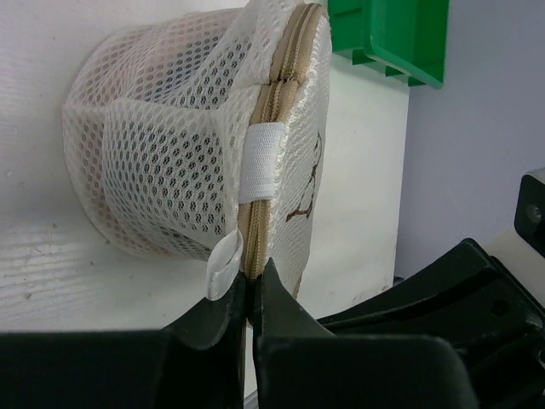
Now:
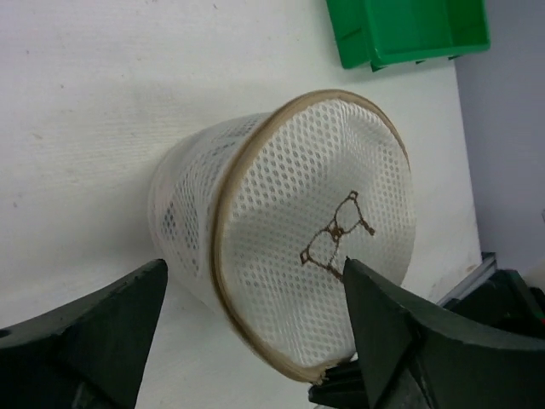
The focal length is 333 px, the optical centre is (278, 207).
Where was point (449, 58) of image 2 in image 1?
[408, 84]
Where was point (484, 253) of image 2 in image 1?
[395, 277]
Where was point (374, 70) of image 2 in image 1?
[355, 63]
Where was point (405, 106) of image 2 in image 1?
[368, 113]
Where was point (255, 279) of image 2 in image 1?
moved
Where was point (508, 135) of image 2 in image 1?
[439, 171]
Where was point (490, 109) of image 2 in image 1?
[428, 144]
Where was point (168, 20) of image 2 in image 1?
out of view
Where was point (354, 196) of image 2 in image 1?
moved
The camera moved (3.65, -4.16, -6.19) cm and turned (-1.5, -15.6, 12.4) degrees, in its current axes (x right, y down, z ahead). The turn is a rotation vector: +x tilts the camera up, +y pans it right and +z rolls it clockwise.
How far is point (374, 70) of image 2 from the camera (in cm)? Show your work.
Same point in image 1: (355, 63)
Lens distortion: small
Without the rotation = (355, 63) rotated by (1.5, 15.6, -12.4) degrees = (421, 13)
Parallax in y = 13 − 70 = -57 px
Pixels from centre = 13 − 207 = -194 px
Depth = (focal length × move down − pixels from centre × move ahead) ÷ parallax = (333 × (-4.16) − (-194) × (-6.19)) ÷ (-57) = (-1385.28 − 1200.86) ÷ (-57) = -2586.14 ÷ (-57) = 45.4 cm
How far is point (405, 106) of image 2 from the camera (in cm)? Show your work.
Same point in image 1: (368, 113)
Lens distortion: small
Without the rotation = (368, 113) rotated by (1.5, 15.6, -12.4) degrees = (449, 62)
Parallax in x = 449 − 405 = 44 px
Pixels from centre = 449 − 278 = 171 px
Depth = (focal length × move right − pixels from centre × move ahead) ÷ parallax = (333 × 3.65 − 171 × (-6.19)) ÷ 44 = (1215.45 − (-1058.49)) ÷ 44 = 2273.94 ÷ 44 = 51.7 cm
